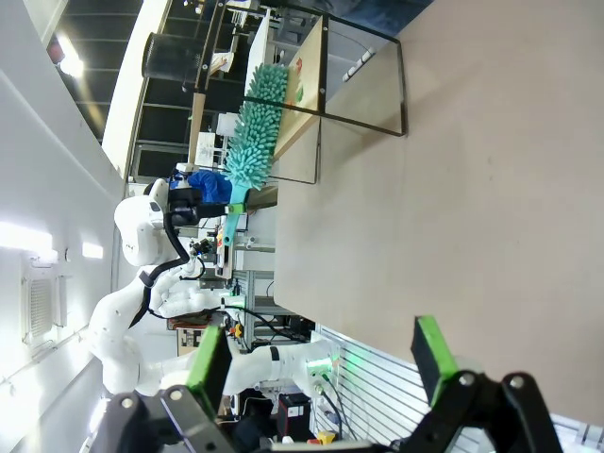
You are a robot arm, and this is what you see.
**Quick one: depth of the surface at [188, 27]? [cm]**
about 479 cm

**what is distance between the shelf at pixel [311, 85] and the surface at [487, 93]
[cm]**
about 28 cm

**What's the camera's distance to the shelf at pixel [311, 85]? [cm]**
about 52 cm

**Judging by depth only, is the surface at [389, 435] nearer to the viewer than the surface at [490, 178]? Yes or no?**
no

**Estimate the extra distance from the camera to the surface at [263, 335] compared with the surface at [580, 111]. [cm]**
about 245 cm

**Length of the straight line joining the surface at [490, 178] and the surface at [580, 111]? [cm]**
about 15 cm

